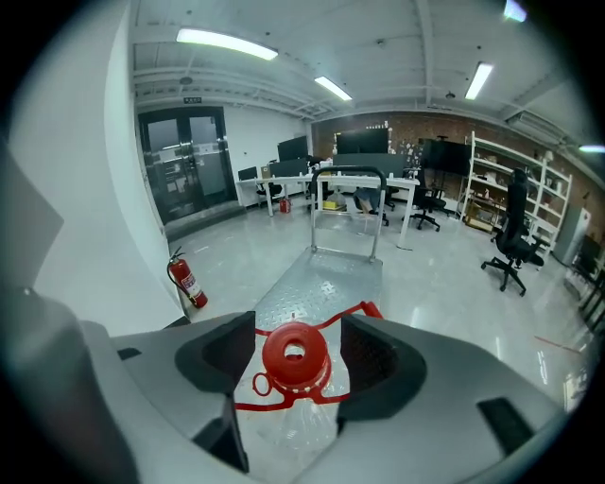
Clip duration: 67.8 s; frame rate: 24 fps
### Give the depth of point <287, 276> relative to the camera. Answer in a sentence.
The camera is separated from point <287, 276> by 0.95 m.

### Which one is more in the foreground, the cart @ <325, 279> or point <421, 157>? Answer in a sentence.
In the comparison between the cart @ <325, 279> and point <421, 157>, the closer to the camera is the cart @ <325, 279>.

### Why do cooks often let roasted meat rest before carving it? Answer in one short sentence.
Resting helps the meat keep more of its juices when it is cut.

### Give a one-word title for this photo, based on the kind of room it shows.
Office

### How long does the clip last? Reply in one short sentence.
The clip lasts 67.8 seconds.

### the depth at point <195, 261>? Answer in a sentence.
From the lens, point <195, 261> is about 1.53 m away.

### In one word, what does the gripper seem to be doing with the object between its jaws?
Grasping

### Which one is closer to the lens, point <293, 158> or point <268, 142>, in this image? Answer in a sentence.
Of point <293, 158> and point <268, 142>, the shallower in depth is point <293, 158>.

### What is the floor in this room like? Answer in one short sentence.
The floor is pale, smooth and shiny.

